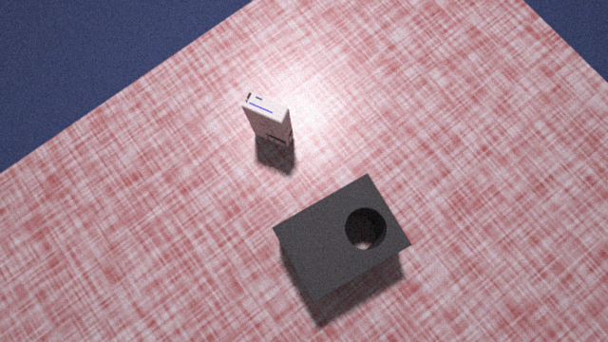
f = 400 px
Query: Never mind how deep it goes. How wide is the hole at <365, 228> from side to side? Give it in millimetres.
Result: 29mm
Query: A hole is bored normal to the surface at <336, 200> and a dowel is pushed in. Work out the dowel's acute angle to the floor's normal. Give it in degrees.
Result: 0 degrees
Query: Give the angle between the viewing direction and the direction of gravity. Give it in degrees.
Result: 12 degrees
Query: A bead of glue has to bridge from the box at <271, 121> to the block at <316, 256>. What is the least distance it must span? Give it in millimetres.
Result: 58mm
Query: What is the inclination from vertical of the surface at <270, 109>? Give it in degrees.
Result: 90 degrees
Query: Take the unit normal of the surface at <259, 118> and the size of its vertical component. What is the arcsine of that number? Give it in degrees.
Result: 1 degree
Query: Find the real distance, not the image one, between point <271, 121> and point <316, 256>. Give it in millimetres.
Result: 99mm
